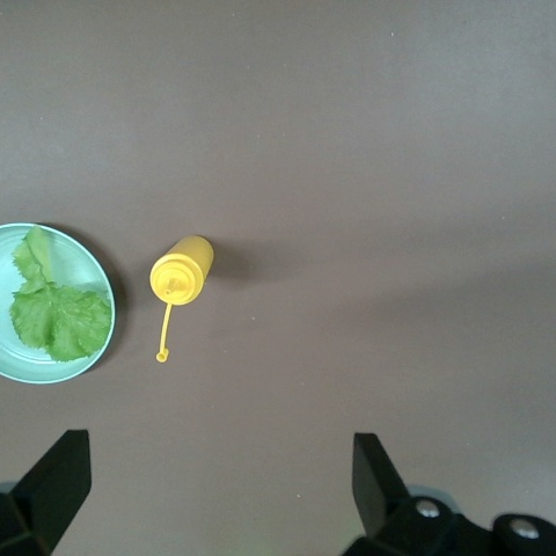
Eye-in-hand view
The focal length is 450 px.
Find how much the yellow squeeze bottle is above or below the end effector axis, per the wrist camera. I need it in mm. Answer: up 39
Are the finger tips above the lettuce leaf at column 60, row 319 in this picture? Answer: no
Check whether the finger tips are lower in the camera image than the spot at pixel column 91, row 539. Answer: no
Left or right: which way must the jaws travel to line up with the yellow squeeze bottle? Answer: left
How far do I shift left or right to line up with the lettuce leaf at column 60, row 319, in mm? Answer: left 222
